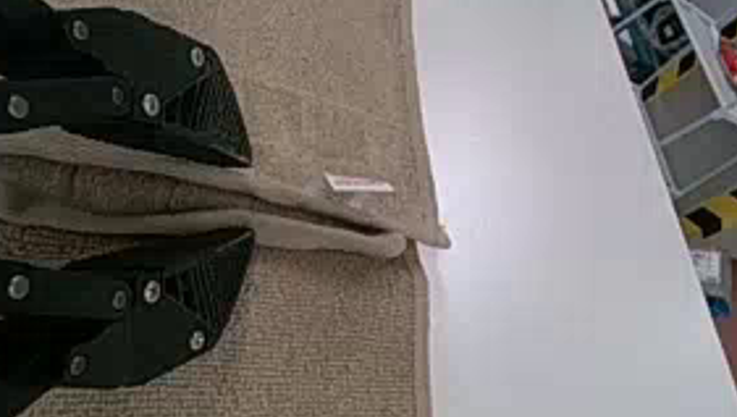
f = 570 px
Query: Depth of the spot at column 491, row 6 from the viewer?
Result: 42.1 cm.
Query: depth of the spot at column 100, row 360
Result: 13.6 cm.
Query: Measure the spot at column 358, row 415 to the spot at column 363, row 318, straight line.
Result: 3.9 cm.
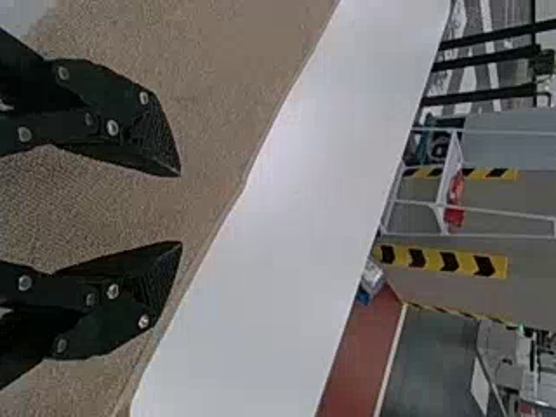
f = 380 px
Query: Depth of the spot at column 463, row 117 from the viewer?
Result: 261.2 cm.
Query: depth of the spot at column 197, row 216
Result: 29.5 cm.
Query: Measure the spot at column 400, row 244 to the spot at column 197, row 216, straight line.
Result: 216.4 cm.
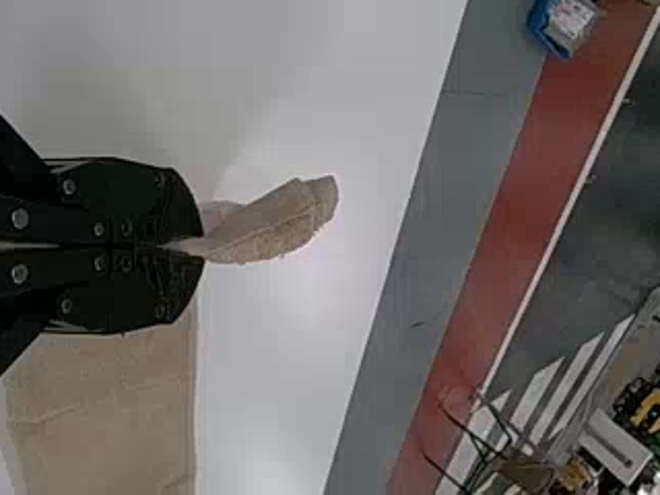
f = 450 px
Query: Depth of the spot at column 392, row 242 from the viewer?
Result: 59.6 cm.
Query: depth of the spot at column 609, row 236
Result: 357.9 cm.
Query: Measure the spot at column 529, row 411 to the spot at column 392, row 242, straight line.
Result: 512.4 cm.
